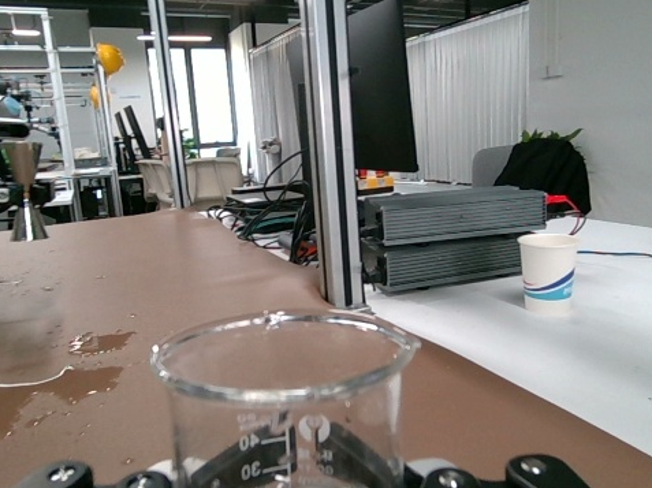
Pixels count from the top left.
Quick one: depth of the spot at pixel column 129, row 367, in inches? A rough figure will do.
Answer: roughly 21 inches
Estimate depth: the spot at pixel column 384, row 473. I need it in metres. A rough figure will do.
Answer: roughly 0.11 metres
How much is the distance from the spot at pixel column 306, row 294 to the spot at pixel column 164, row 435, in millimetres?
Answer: roughly 338 millimetres
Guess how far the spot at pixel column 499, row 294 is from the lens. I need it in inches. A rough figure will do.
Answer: roughly 27 inches
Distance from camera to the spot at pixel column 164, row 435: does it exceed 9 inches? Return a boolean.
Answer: true
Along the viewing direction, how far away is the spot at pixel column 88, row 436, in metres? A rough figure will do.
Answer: roughly 0.41 metres
